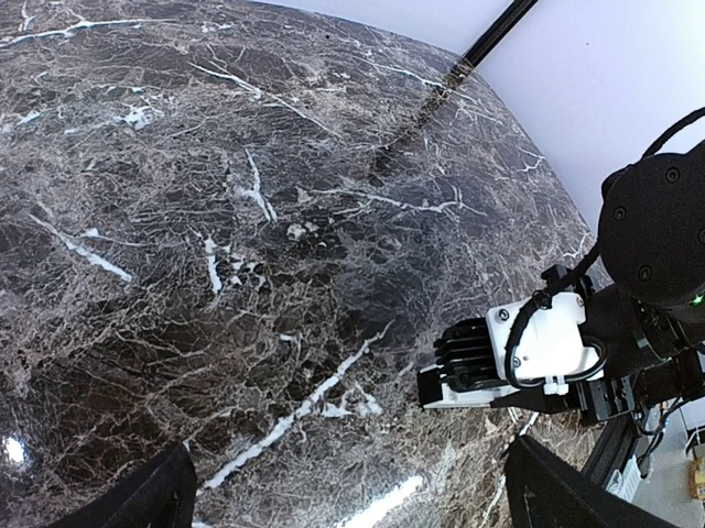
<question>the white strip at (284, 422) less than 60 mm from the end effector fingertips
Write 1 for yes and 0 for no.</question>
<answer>0</answer>
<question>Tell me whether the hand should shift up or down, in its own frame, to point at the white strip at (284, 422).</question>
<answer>down</answer>
